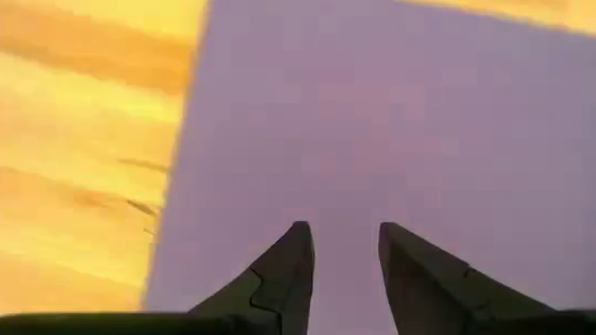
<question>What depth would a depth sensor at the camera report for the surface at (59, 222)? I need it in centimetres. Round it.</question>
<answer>It's 20 centimeters away.</answer>
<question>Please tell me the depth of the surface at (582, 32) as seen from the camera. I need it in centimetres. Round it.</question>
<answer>Looks like 18 centimeters.</answer>
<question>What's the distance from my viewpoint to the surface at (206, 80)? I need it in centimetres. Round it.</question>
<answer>It's 20 centimeters away.</answer>
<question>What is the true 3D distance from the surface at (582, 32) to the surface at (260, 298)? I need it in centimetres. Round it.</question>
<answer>About 22 centimeters, straight-line.</answer>
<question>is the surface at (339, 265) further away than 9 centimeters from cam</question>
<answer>yes</answer>
